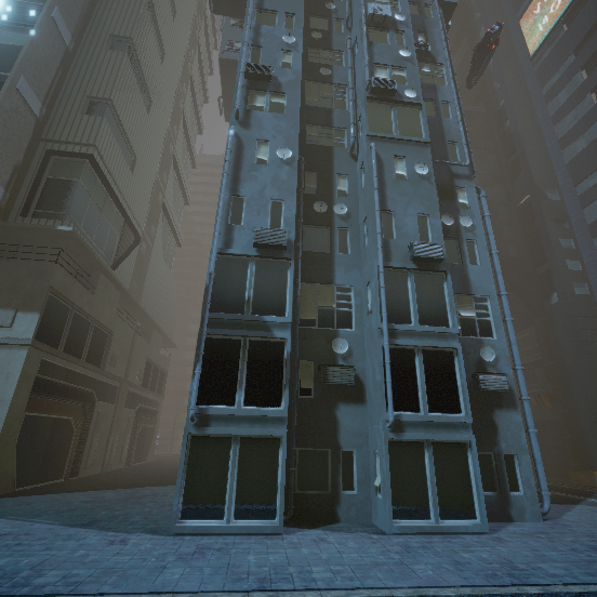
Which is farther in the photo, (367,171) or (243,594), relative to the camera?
(367,171)

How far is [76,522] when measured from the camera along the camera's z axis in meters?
10.4

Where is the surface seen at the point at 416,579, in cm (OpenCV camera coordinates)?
(229, 540, 665)

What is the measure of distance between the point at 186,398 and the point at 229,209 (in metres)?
62.8

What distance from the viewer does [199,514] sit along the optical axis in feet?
31.6

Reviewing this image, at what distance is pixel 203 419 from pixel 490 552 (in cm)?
819

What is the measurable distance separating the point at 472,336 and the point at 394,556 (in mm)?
9003

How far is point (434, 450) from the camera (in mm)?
10909

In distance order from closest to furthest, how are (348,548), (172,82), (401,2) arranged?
(348,548)
(401,2)
(172,82)

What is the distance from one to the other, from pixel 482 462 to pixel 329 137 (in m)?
15.7

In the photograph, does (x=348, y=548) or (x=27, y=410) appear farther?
(x=27, y=410)

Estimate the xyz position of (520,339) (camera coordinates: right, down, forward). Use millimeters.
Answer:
(19065, 3469, 29291)

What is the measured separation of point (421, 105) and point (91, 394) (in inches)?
981

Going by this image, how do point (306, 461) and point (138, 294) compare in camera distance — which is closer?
point (306, 461)

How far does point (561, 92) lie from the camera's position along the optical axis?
31.1m

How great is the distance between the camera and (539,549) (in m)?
8.65

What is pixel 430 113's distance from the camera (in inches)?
744

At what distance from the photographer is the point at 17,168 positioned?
18.5 meters

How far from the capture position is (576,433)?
2393cm

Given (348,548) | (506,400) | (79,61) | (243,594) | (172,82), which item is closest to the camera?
(243,594)

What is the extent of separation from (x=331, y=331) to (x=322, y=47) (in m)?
16.9

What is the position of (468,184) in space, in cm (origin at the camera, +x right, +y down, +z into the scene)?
(852, -570, 1706)

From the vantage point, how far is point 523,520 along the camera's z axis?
38.3ft
